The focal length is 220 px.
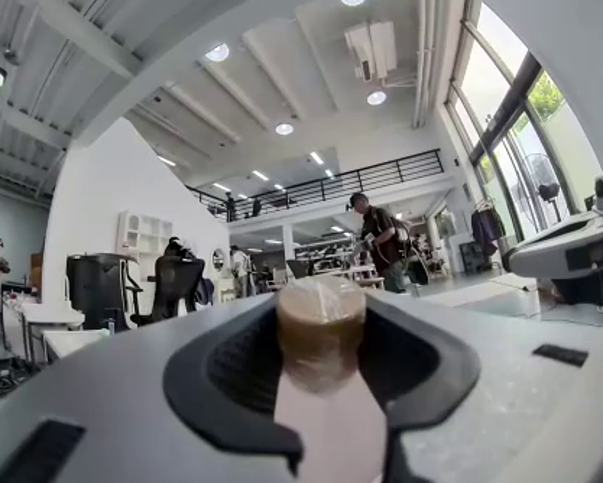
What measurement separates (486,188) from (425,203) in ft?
8.141

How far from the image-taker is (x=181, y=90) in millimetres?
5141

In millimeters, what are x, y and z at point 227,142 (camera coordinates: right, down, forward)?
(-3086, -3909, 8037)

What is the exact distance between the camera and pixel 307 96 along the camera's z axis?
605.6 cm

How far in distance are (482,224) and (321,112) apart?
6242 millimetres

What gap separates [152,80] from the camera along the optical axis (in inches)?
51.25

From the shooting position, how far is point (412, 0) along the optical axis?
8.112 ft

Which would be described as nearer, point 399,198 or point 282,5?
point 282,5

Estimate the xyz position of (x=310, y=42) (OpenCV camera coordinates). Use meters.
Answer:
(0.136, -4.792, 3.901)

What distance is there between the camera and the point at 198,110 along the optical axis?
592.2 centimetres

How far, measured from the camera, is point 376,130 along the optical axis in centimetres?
644.2

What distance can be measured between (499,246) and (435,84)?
4.385 metres

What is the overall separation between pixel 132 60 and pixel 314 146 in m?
6.584

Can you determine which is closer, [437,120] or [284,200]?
[437,120]

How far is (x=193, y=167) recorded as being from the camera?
8886 millimetres

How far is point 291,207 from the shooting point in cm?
743.6

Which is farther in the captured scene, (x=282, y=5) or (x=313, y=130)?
(x=313, y=130)
